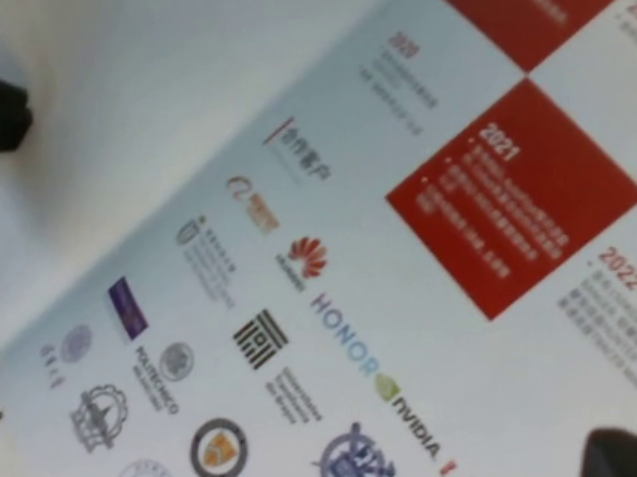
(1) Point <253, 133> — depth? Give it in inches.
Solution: 11.6 inches
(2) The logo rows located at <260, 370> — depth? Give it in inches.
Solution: 10.3 inches
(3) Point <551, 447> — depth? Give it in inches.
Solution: 8.8 inches
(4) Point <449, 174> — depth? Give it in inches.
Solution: 10.1 inches
